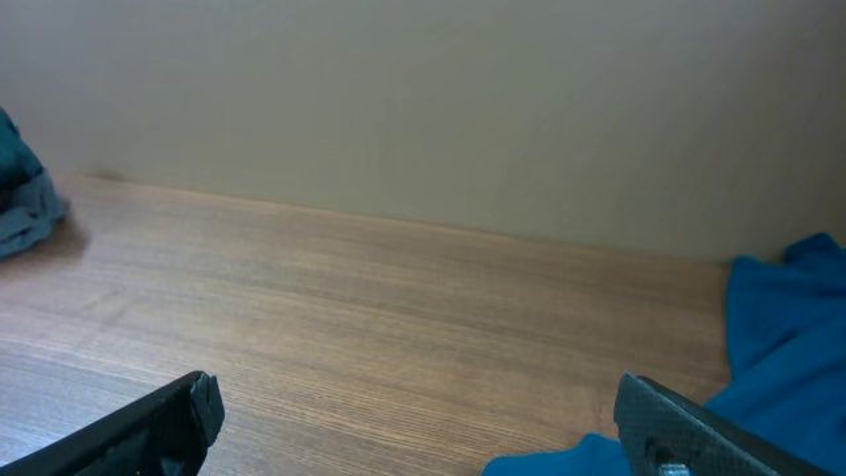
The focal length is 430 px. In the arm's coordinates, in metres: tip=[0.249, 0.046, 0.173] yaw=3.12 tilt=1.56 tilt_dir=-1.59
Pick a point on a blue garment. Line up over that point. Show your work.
Blue garment: pixel (783, 401)
Where the gripper would land: below the picture
Offset right in the picture ≈ 0.292 m
Offset up in the picture ≈ 0.175 m
Picture right, in the arm's axes = (cos(yaw), sin(yaw)) = (cos(3.12), sin(3.12)) = (-1.000, 0.022)
Picture up, in the arm's axes = (-sin(yaw), cos(yaw)) = (-0.022, -1.000)
Move = offset right × picture right + offset up × picture up = 0.292 × (-1.000, 0.022) + 0.175 × (-0.022, -1.000) = (-0.296, -0.169) m
Goal = tip + move = (0.249, 0.046) + (-0.296, -0.169) = (-0.047, -0.123) m
Distance to move = √((-0.296)² + (-0.169)²) = 0.341 m
Lined up already (within 0.02 m)? 0.341 ≥ 0.02, so no
